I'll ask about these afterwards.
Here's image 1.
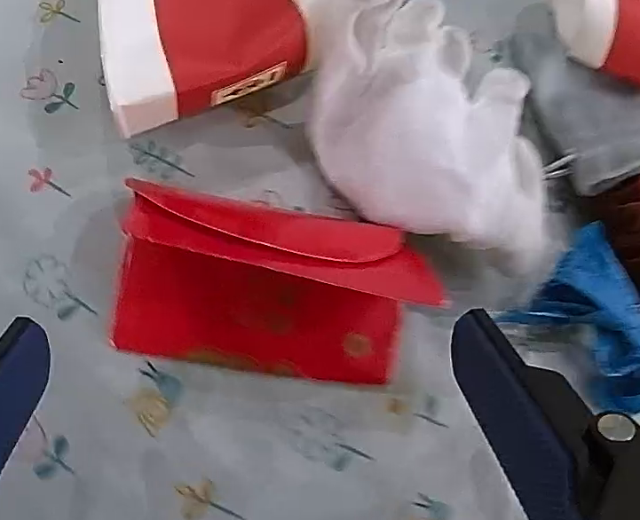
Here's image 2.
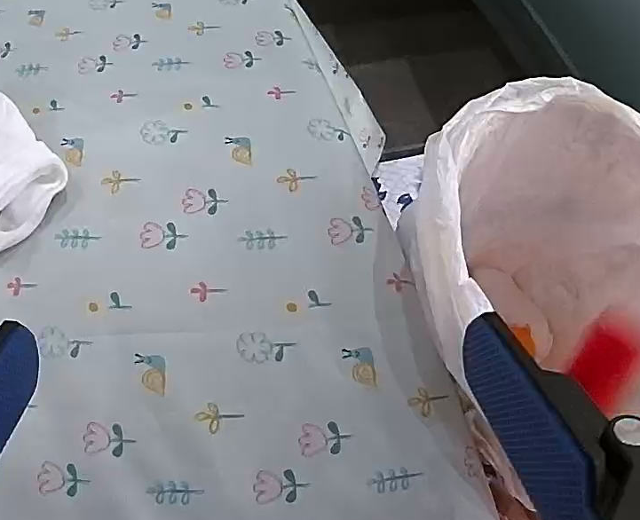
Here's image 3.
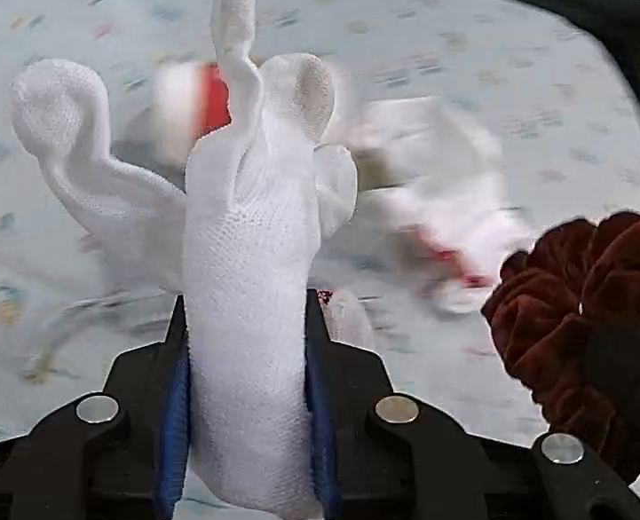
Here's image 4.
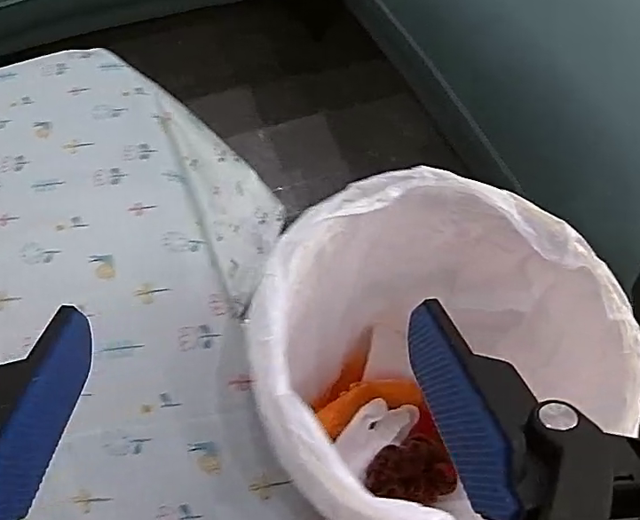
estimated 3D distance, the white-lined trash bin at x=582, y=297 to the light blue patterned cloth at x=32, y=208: 39.1 centimeters
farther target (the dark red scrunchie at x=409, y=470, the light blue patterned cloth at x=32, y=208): the dark red scrunchie
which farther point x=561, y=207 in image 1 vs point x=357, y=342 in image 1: point x=561, y=207 in image 1
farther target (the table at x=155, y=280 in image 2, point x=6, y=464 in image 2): the table at x=155, y=280 in image 2
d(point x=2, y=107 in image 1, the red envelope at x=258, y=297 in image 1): 11.7 centimeters
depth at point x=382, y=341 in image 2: 26.3 centimeters
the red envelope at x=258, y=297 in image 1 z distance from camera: 16.8 centimeters
